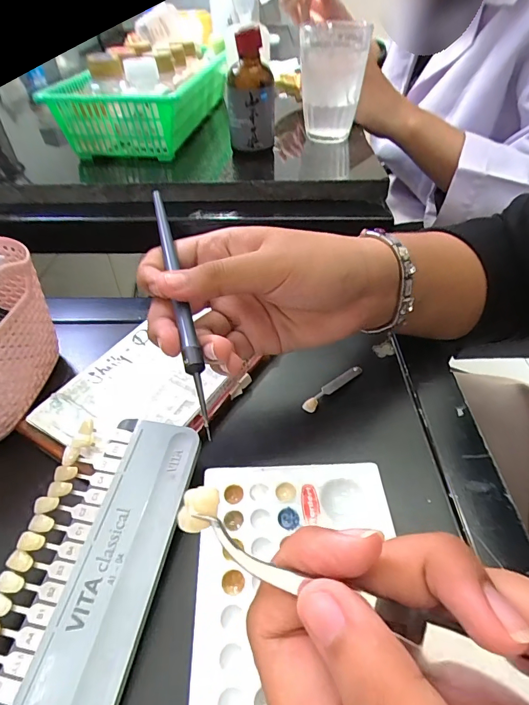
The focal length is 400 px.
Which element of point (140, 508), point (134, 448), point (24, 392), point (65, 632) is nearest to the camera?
point (65, 632)

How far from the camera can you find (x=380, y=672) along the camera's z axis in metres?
0.077

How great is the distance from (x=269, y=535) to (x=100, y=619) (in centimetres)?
7.8

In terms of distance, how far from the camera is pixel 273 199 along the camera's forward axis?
354mm

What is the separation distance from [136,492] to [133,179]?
12.83 inches

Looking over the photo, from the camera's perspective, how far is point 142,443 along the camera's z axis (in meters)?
0.218

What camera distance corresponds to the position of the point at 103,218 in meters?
0.345

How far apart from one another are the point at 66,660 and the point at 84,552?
1.55 inches

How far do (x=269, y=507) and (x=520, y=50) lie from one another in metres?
0.542

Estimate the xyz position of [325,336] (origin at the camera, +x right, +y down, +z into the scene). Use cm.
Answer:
(3.4, -0.9, 22.9)

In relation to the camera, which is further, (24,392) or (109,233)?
(109,233)

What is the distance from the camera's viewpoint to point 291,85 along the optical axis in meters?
0.521

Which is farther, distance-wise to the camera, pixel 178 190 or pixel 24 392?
pixel 178 190

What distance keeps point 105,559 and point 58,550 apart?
24mm

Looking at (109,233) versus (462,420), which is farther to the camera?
(109,233)

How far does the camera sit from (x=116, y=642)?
164 mm

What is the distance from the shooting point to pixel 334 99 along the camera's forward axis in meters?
0.391

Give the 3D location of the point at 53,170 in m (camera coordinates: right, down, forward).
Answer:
(-0.485, -0.418, 0.929)

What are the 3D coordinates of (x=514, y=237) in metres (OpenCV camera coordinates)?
(0.182, -0.084, 0.294)

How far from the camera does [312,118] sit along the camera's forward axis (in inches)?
16.23

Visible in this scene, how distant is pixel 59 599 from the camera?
17.3 cm

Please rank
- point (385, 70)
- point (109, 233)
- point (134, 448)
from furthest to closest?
1. point (385, 70)
2. point (109, 233)
3. point (134, 448)

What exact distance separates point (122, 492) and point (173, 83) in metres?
0.397
